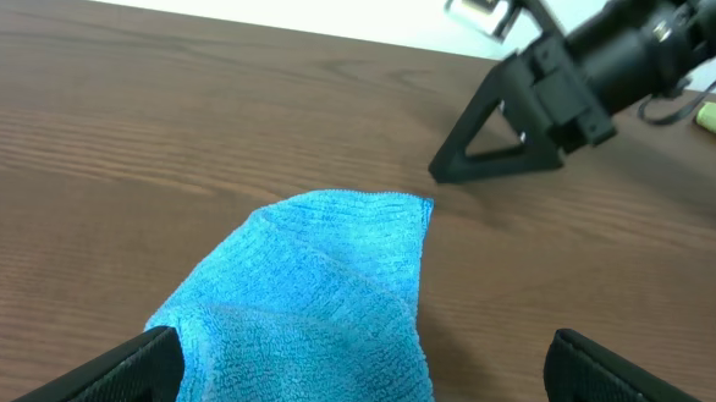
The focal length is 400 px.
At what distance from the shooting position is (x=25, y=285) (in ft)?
0.788

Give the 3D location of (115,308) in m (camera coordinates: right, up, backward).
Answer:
(-0.146, -0.065, -0.236)

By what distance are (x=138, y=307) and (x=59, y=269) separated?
0.203ft

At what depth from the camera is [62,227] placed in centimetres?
27.4

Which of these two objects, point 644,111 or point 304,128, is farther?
point 644,111

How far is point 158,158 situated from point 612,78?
0.335 metres

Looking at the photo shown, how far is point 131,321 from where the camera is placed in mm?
232

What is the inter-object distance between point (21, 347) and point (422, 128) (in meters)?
0.364

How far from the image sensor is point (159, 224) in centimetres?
28.7

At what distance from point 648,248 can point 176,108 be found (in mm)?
453

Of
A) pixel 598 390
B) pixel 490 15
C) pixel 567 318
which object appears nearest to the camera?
pixel 598 390

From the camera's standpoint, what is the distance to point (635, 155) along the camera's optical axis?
0.442 meters

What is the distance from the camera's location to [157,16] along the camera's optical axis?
1.793 feet

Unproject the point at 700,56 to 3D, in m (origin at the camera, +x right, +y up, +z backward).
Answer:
(0.185, 0.078, -0.212)

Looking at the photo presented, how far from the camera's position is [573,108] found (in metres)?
0.214

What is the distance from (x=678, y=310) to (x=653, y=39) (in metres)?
0.204

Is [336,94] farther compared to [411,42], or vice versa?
[411,42]

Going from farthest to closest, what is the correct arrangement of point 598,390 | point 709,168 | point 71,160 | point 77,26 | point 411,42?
point 411,42 → point 77,26 → point 709,168 → point 71,160 → point 598,390

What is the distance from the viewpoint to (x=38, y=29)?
47.6 cm

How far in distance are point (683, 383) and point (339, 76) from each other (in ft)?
1.403

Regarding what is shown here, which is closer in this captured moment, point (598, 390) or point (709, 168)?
point (598, 390)

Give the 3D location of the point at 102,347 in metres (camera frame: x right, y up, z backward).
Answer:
(-0.143, -0.082, -0.219)

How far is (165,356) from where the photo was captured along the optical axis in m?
0.088
